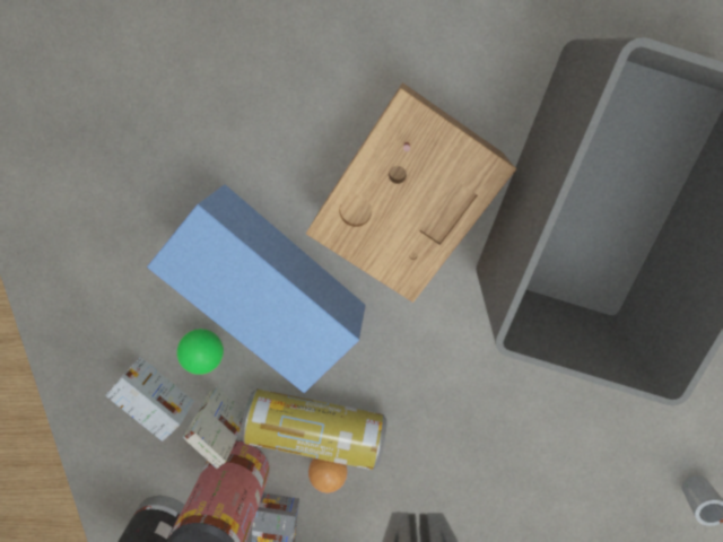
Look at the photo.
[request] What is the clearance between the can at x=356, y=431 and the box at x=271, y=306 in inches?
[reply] 1.6 inches
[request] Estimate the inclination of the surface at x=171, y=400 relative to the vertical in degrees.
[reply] 0°
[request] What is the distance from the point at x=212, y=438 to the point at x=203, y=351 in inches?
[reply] 3.2 inches
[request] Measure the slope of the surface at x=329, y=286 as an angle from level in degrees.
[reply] 90°
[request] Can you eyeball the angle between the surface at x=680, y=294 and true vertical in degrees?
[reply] 0°
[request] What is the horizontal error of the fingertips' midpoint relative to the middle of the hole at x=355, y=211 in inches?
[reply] 1.9 inches
